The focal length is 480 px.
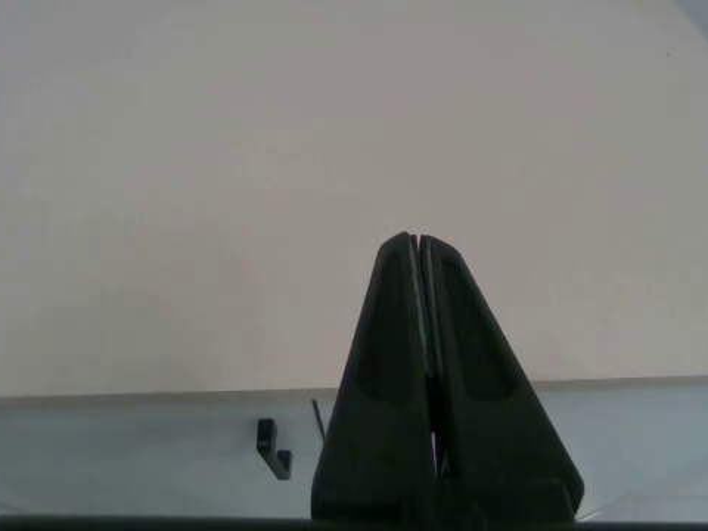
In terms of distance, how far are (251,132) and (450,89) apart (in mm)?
172

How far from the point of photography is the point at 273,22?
47.8 cm

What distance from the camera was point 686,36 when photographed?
0.445m

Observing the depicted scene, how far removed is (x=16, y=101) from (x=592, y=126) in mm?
473

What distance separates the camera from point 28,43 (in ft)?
1.520

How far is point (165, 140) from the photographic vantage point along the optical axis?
380mm

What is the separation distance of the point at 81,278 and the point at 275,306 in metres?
0.124

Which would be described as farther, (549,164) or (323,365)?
(549,164)

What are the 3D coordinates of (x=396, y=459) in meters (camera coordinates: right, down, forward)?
(0.006, 0.027, 0.067)

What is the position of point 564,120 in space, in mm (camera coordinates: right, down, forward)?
(171, -118, 382)

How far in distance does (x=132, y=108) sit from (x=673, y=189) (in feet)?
1.398

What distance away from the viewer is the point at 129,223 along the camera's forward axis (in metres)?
0.334

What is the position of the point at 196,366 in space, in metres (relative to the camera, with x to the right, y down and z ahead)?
(-0.089, 0.057, 0.278)

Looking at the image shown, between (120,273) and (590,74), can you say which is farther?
(590,74)

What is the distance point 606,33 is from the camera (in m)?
0.453

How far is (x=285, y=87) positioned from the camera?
0.416m

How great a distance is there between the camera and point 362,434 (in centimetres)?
7.0

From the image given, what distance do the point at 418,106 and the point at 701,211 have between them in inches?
8.89

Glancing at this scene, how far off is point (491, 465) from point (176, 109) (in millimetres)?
404

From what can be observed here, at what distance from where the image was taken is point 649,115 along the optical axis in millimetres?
380

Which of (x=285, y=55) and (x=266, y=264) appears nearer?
(x=266, y=264)
